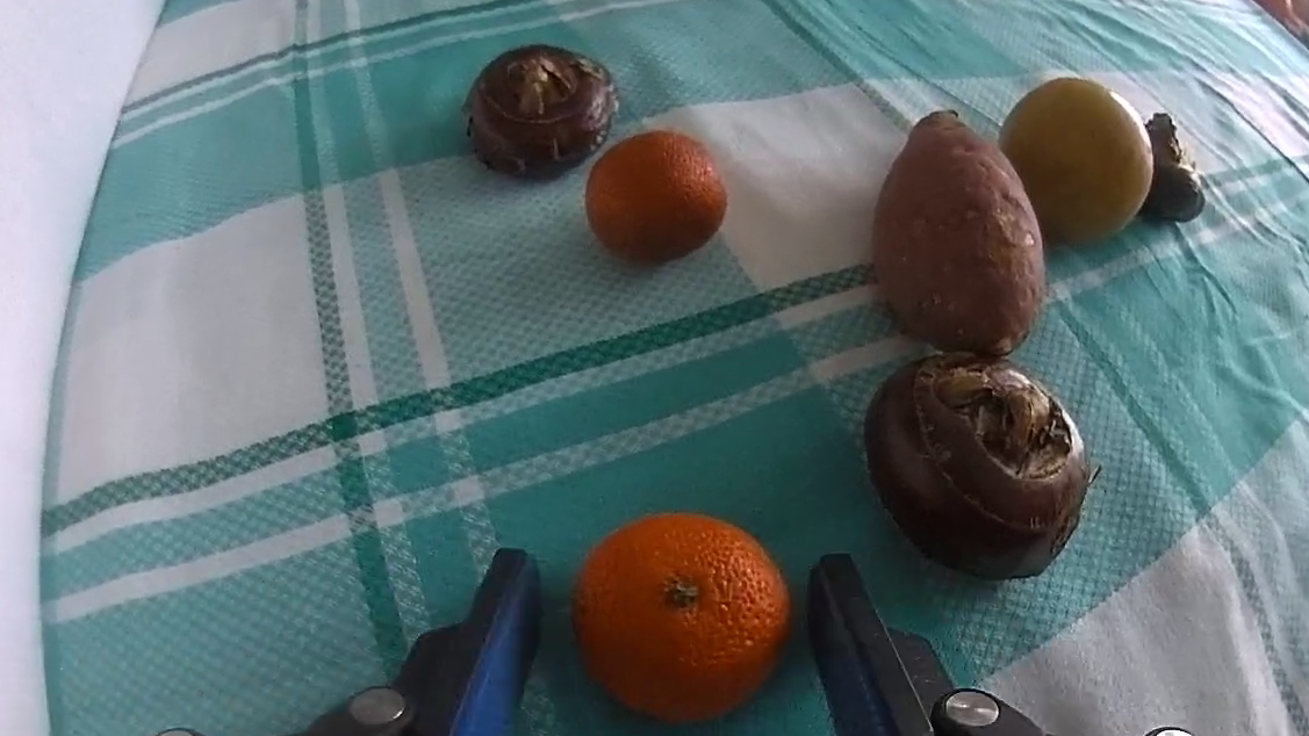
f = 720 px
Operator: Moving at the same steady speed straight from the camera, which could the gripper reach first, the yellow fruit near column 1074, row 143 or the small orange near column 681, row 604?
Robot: the small orange
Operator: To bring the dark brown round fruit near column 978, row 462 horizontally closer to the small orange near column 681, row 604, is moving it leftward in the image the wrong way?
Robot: no
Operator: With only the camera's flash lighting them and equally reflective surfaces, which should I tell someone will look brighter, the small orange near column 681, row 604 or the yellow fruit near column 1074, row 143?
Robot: the small orange
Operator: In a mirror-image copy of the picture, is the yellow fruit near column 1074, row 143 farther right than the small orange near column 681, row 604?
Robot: no
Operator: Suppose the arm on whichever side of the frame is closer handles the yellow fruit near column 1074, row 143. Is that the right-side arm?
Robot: yes
